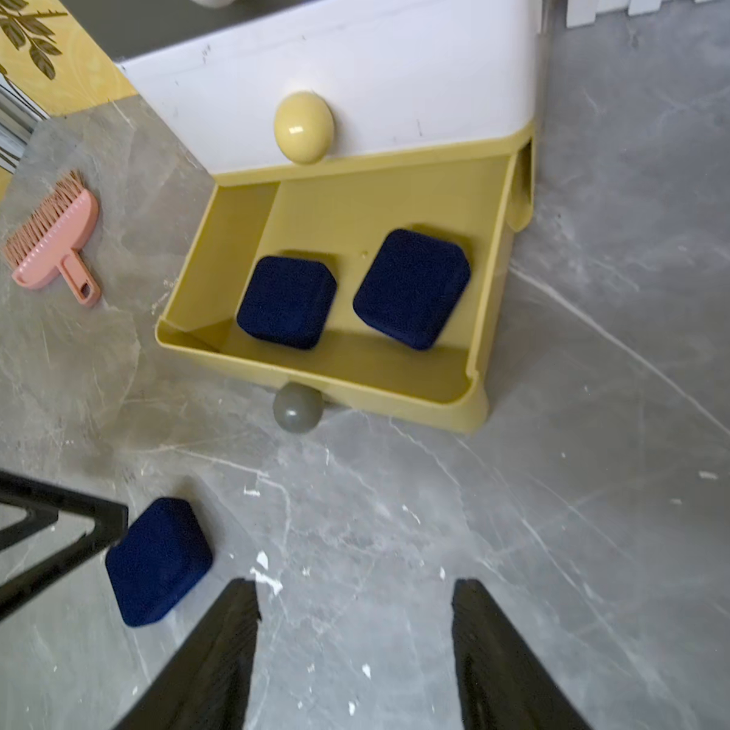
Q1. teleop here, will the yellow knob seen at (304,123) fit between the pads at 2 in open? (Y/N)
A1. Y

Q2. How far away does the yellow knob seen at (304,123) sit from the point where this was shot (inches)? Roughly is fine.
A2. 7 in

Q3. Please compute the straight-line distance between the grey knob seen at (295,401) and the yellow knob seen at (304,123). (Unit: inches) Roughly is fine.
A3. 5 in

Q4. Which is closer to where the photo was taken from, the pink brush or the grey knob seen at (295,401)?
A4. The grey knob

